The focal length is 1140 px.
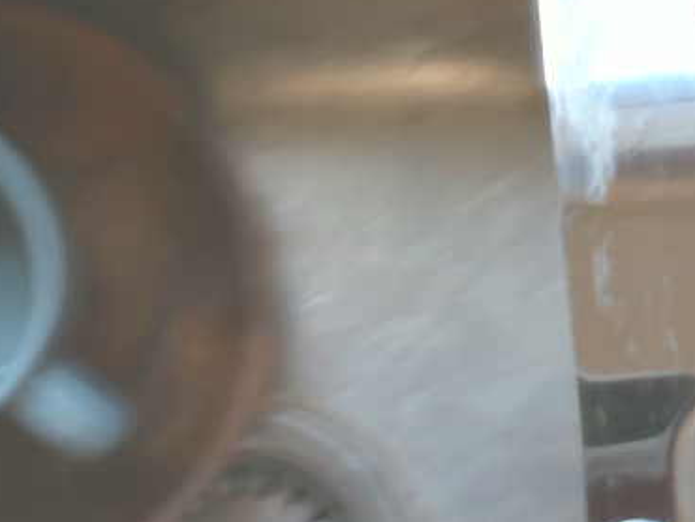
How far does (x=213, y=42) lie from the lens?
14.02 inches

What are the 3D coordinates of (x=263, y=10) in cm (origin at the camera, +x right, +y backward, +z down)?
(-2.6, -35.3, -7.9)

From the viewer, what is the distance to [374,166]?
356 millimetres

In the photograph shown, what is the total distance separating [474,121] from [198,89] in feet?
0.286

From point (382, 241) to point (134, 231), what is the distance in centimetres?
7.6

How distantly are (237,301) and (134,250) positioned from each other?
35 millimetres

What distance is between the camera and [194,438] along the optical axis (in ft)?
1.135

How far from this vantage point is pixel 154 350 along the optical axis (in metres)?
0.350

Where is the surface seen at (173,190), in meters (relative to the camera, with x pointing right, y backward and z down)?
(-0.054, -0.352, -0.022)

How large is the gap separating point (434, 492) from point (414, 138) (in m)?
0.109

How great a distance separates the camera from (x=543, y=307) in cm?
35.1

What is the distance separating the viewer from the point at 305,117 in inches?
14.02

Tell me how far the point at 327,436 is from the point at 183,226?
7.8 cm

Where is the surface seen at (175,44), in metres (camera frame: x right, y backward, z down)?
(-0.054, -0.356, -0.068)

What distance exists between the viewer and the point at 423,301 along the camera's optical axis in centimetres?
35.3

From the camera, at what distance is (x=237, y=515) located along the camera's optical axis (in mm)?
350

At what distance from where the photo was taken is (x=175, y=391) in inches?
13.74

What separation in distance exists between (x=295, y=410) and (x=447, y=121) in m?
0.101
